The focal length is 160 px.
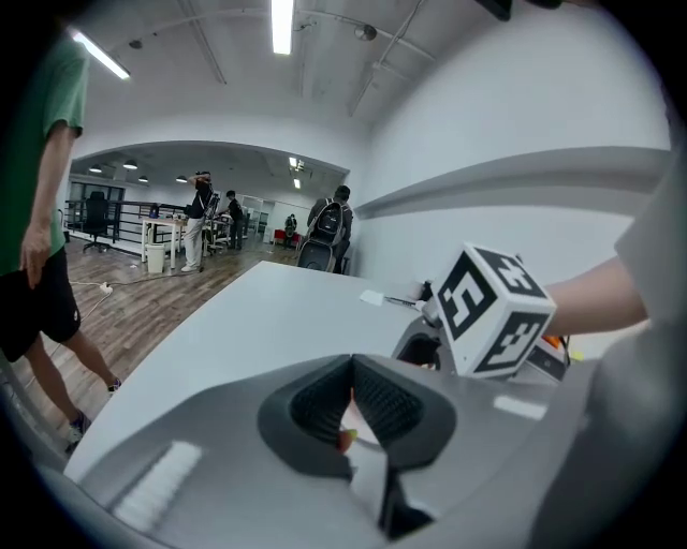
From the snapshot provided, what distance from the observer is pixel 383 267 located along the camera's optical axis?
1555mm

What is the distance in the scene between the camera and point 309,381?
0.228 feet

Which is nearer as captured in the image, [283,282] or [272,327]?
[272,327]

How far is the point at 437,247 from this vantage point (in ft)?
3.15

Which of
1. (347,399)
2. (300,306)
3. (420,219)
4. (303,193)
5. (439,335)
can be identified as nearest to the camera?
(347,399)

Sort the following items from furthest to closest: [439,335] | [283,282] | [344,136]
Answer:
[344,136] → [283,282] → [439,335]

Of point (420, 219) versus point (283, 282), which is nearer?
point (283, 282)

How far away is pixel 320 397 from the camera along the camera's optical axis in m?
0.07

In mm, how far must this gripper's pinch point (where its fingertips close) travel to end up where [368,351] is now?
206

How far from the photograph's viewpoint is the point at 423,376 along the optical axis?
7.0cm

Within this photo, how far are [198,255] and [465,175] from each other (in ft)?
11.10

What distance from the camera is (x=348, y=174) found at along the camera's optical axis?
2422 mm

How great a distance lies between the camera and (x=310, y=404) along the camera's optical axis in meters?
0.06

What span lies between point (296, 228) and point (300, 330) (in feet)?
14.68

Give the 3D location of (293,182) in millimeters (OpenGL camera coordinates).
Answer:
(-1444, 2565, -4072)

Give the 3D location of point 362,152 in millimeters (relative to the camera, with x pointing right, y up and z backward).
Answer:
(283, 2023, -2316)

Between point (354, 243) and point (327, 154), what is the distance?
148.6cm

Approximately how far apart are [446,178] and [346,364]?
3.731 feet

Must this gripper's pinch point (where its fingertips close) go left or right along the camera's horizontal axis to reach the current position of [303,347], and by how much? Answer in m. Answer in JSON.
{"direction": "left", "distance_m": 0.080}

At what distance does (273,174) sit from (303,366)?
513.0 centimetres

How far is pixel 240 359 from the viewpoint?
192 millimetres

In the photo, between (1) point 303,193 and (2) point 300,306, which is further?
(1) point 303,193

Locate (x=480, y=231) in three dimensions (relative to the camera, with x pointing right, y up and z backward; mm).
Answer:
(699, 224, -681)

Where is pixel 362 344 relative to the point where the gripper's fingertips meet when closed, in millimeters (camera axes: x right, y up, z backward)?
(26, -88, -197)

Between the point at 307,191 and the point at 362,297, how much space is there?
449.5 cm

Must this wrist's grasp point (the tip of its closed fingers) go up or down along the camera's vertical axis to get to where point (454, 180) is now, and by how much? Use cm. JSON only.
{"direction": "up", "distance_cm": 62.0}

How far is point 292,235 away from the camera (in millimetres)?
4357
